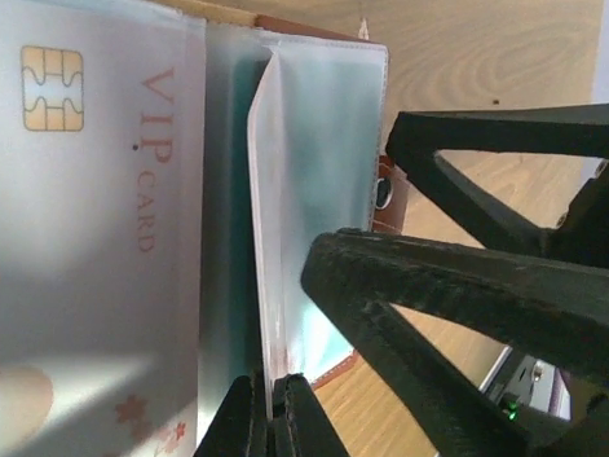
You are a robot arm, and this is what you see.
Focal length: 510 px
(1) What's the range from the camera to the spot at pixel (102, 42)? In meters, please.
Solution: roughly 0.071 m
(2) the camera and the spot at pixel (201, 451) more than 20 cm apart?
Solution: no
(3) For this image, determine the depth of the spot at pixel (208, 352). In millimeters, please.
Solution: roughly 103 mm
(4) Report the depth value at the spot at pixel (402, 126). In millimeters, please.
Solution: roughly 153 mm
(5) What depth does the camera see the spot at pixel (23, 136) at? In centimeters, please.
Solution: roughly 6.5 cm
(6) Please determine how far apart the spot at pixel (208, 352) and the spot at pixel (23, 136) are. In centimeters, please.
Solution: roughly 5.6 cm
